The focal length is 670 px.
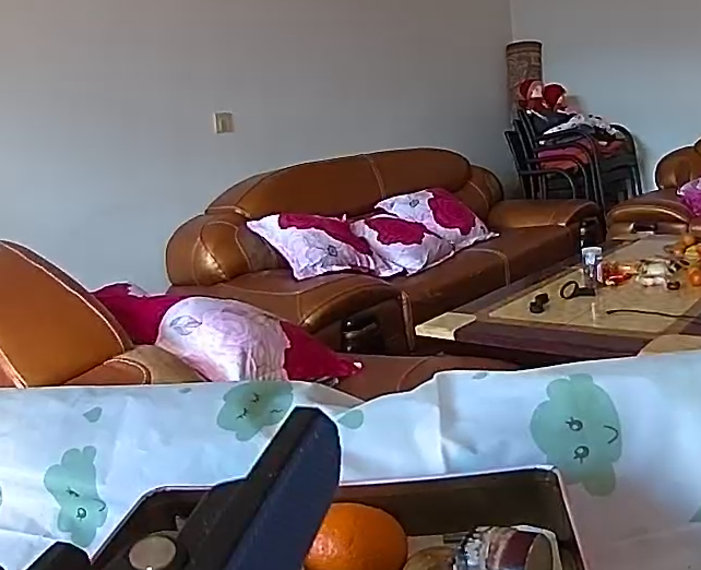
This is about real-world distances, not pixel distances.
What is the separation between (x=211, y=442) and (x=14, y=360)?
1015mm

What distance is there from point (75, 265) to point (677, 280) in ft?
7.284

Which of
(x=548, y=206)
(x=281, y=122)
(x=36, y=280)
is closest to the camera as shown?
(x=36, y=280)

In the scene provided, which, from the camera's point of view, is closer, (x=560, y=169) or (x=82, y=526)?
(x=82, y=526)

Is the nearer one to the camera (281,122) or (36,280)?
(36,280)

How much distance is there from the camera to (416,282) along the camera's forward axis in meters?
2.580

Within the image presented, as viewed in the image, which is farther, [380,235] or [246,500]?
[380,235]

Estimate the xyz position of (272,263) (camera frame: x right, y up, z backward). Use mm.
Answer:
(-310, 80, -2638)

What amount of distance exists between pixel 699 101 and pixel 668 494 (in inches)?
168.98

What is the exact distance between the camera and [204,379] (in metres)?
1.353

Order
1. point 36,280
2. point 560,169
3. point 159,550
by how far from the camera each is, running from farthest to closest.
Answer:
point 560,169 > point 36,280 > point 159,550

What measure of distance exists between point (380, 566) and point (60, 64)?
2661 millimetres

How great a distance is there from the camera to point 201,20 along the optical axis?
9.476 feet

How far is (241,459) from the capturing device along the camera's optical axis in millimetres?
341

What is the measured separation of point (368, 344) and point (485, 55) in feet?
9.394

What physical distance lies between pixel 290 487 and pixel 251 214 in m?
2.787

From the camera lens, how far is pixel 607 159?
154.87 inches

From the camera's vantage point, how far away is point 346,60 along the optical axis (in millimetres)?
3537

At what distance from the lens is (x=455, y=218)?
323.4cm

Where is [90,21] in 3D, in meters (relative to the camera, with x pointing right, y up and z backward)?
(-1.147, 1.030, -2.497)

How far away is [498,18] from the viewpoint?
4.515m

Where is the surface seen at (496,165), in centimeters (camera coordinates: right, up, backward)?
(98.1, 81.4, -443.9)

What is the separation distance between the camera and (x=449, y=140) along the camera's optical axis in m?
4.154
